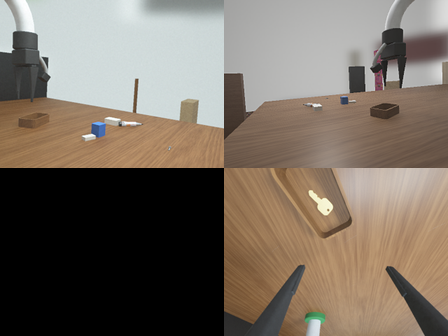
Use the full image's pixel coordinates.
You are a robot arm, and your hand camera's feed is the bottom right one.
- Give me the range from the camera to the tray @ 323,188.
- Roughly 0.116 m.
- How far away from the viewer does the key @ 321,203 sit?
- Roughly 0.124 m.
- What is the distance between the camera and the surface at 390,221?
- Roughly 0.147 m.
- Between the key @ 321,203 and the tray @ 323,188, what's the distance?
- Roughly 0.019 m.
